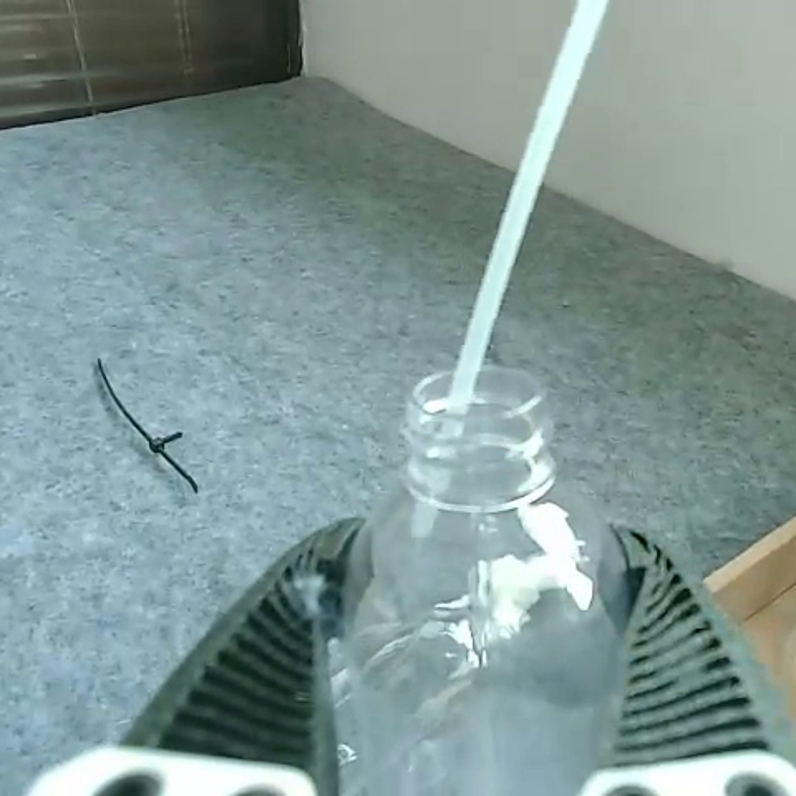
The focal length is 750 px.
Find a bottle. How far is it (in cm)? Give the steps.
Pixel: (485, 587)
Endpoints: (345, 582), (626, 582)
Apparent size = 626 - 345 = 281 px
Physical size ≈ 4.1 cm
Depth = focal length * physical size / apparent size = 750 * 4.1 / 281 = 10.9 cm
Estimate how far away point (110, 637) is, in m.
0.248
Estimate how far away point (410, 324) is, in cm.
40.7
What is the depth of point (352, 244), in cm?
47.0
